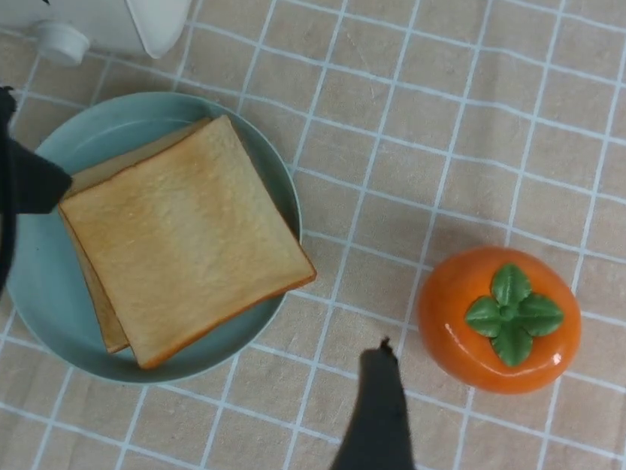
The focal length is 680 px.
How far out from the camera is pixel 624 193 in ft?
1.47

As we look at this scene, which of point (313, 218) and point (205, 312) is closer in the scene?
point (205, 312)

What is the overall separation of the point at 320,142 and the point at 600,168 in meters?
0.18

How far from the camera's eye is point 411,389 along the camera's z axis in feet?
1.37

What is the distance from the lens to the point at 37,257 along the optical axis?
16.62 inches

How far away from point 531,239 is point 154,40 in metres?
0.27

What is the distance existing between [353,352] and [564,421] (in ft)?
0.43

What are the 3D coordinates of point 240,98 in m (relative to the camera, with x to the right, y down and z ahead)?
(-0.049, -0.091, 0.455)

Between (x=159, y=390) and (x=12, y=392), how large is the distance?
0.298ft

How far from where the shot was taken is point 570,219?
1.455 ft

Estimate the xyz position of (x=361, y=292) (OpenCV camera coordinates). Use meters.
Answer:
(0.030, 0.036, 0.428)

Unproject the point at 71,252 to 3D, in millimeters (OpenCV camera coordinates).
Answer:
(-153, 11, 427)

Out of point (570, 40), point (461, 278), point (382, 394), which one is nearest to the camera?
point (382, 394)

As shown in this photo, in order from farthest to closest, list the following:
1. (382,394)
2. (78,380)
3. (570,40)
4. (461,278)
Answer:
(570,40), (78,380), (461,278), (382,394)

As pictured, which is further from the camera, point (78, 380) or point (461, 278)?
point (78, 380)

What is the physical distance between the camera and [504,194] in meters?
0.45

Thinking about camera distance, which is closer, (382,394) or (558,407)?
(382,394)

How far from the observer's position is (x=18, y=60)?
0.46 m

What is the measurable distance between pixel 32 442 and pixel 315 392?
0.17 m

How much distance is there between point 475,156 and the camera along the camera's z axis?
451mm

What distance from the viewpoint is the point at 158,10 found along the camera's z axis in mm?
397

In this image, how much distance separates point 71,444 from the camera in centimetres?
40.6

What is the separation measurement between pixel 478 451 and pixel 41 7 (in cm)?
36.5
